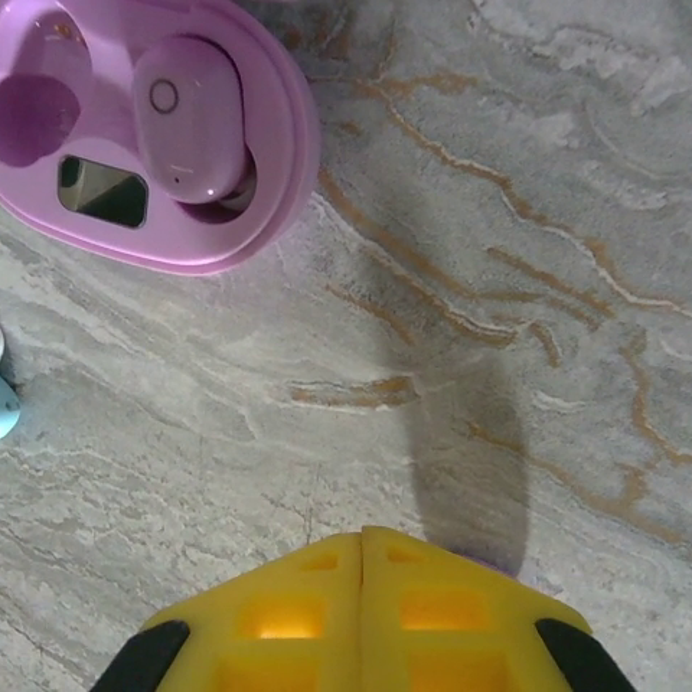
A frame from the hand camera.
If you had to point to where the pink earbud located at <185, 85> isn't, would you point right or left of centre?
Answer: right
To push the pink earbud located at <185, 85> off the nearer of the photo's left and right edges, which side of it do I poke, left or right?
Answer: right
